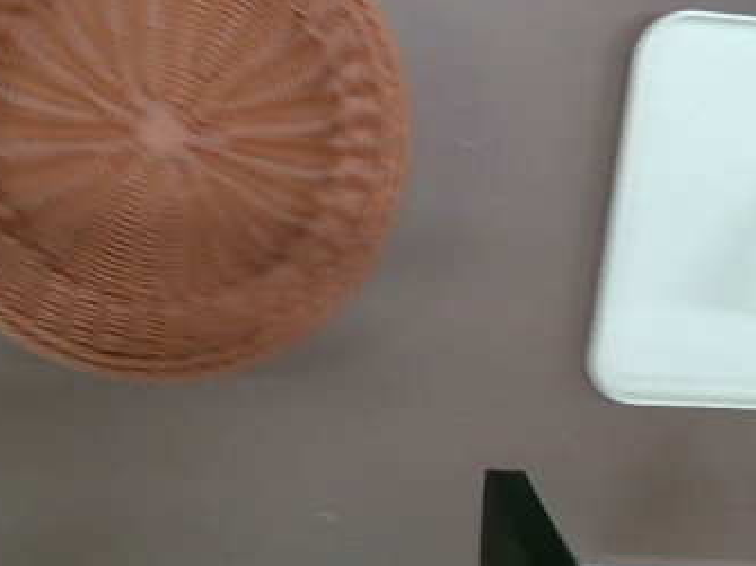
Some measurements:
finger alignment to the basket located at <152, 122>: 0.075 meters left; 0.038 meters up
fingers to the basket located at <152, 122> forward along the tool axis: 0.392 meters
